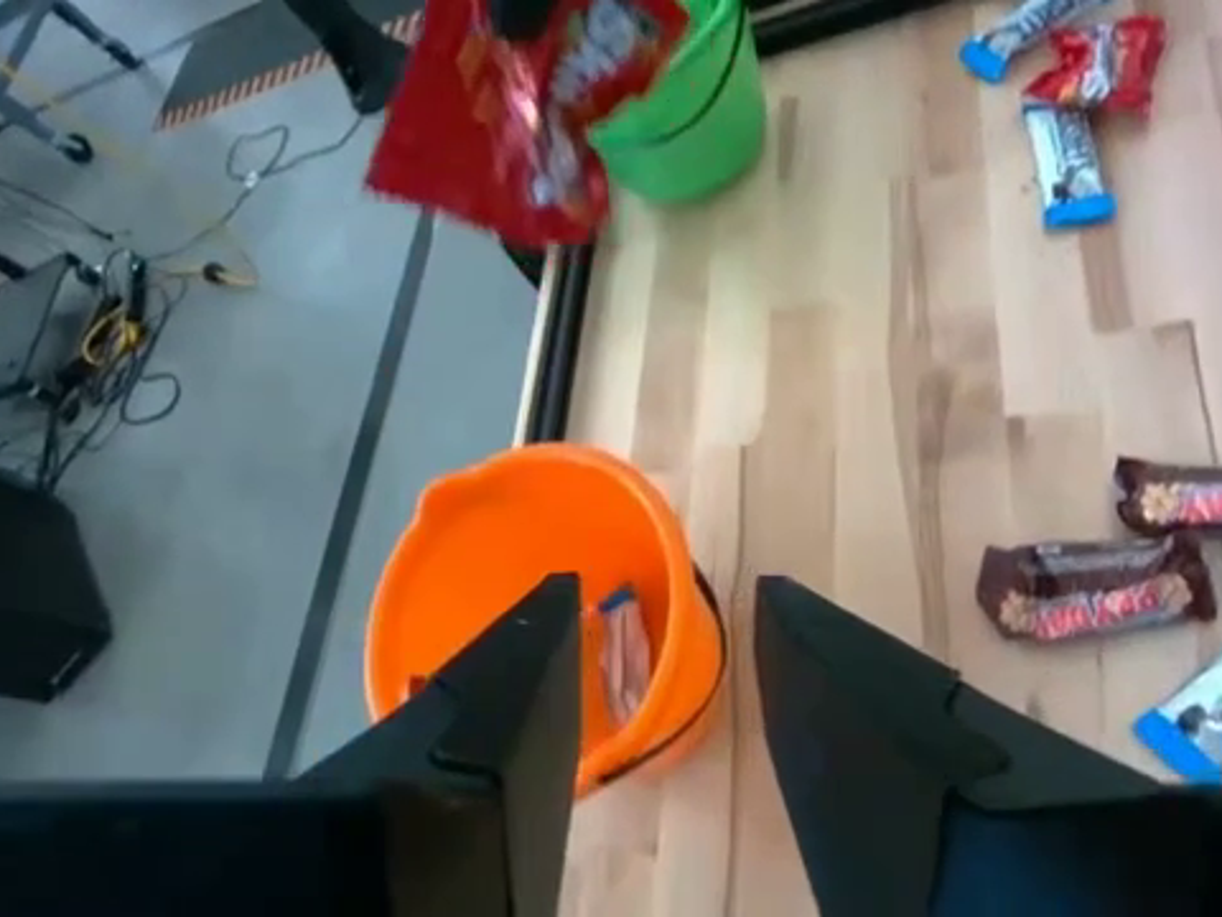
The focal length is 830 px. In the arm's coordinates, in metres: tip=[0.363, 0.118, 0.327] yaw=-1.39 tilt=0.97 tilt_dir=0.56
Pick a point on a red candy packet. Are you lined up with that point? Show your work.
Red candy packet: at (482, 154)
Spot straight below the gripper: (977, 843)
Offset right in the picture ≈ -0.057 m
Offset up in the picture ≈ 0.144 m
Picture right, in the arm's axes = (cos(yaw), sin(yaw)) = (cos(-1.39), sin(-1.39)) = (0.180, -0.984)
Picture up, in the arm's axes = (-sin(yaw), cos(yaw)) = (0.984, 0.180)
Move = offset right × picture right + offset up × picture up = -0.057 × (0.180, -0.984) + 0.144 × (0.984, 0.180) = (0.131, 0.082) m
New position = tip + move = (0.363, 0.118) + (0.131, 0.082) = (0.494, 0.200) m
Length of the move = √(0.131² + 0.082²) = 0.155 m
Lined up (within 0.02 m)? 0.155 ≥ 0.02, so no
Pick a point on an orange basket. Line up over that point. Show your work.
Orange basket: at (551, 510)
Spot straight below the gripper: (977, 843)
Offset right in the picture ≈ -0.162 m
Offset up in the picture ≈ 0.156 m
Picture right, in the arm's axes = (cos(yaw), sin(yaw)) = (cos(-1.39), sin(-1.39)) = (0.180, -0.984)
Picture up, in the arm's axes = (-sin(yaw), cos(yaw)) = (0.984, 0.180)
Move = offset right × picture right + offset up × picture up = -0.162 × (0.180, -0.984) + 0.156 × (0.984, 0.180) = (0.124, 0.187) m
New position = tip + move = (0.363, 0.118) + (0.124, 0.187) = (0.487, 0.305) m
Length of the move = √(0.124² + 0.187²) = 0.224 m
Lined up before the move (within 0.02 m)? 0.224 ≥ 0.02, so no
